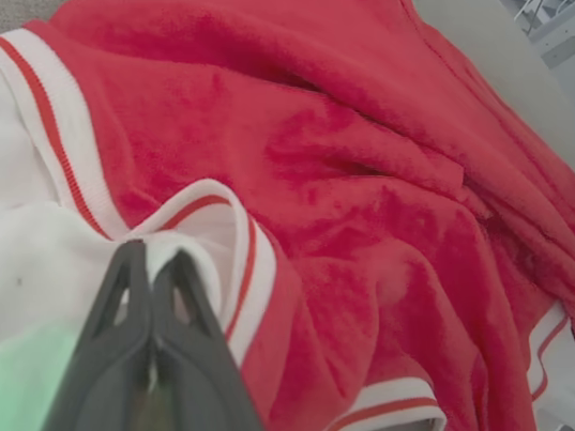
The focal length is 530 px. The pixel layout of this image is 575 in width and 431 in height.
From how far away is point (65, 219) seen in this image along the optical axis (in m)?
0.128

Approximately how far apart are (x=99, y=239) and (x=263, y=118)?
97 mm

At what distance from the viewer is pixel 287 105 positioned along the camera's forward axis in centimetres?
21.6

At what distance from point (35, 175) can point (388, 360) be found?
0.480 feet

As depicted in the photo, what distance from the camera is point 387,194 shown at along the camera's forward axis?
229 millimetres

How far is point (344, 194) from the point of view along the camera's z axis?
0.221 m

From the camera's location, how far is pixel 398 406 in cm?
20.6

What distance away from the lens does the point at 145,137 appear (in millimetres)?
168

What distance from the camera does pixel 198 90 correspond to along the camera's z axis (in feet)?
0.622

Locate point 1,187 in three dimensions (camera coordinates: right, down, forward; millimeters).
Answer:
(-74, -7, 126)

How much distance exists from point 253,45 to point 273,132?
0.034 m

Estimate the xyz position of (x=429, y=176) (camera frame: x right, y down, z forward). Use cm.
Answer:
(5.7, -1.6, 23.8)

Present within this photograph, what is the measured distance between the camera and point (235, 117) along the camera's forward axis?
198 millimetres

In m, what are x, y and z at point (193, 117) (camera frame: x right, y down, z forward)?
(-0.033, -0.035, 0.184)

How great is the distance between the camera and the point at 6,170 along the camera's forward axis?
0.128 m
